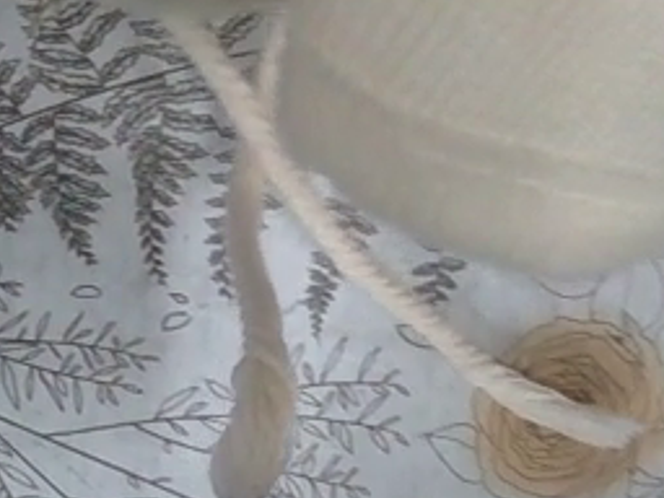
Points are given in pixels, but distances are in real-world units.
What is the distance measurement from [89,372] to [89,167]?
1.46 inches

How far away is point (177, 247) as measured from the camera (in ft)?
0.651

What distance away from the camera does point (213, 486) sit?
0.210 meters

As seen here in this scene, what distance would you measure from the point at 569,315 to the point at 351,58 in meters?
0.148

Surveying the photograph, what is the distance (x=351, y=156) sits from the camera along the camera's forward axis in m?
0.086

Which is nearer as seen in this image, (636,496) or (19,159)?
(19,159)

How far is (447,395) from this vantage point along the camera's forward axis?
0.217 m

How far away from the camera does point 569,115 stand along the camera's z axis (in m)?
0.079

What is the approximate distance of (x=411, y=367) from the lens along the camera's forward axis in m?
0.214

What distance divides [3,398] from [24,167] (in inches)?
1.65

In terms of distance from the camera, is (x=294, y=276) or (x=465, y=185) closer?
(x=465, y=185)

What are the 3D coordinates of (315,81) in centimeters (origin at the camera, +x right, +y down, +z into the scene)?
(-0.1, -1.2, 8.3)

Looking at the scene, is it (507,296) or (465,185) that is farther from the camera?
(507,296)

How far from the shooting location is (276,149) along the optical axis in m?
0.194

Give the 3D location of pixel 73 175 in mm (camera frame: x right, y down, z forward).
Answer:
(-44, -12, 192)

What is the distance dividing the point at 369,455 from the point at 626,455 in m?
0.055

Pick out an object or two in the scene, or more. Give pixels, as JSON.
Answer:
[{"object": "white cord", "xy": [252, 325]}]

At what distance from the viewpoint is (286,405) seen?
20.7 cm
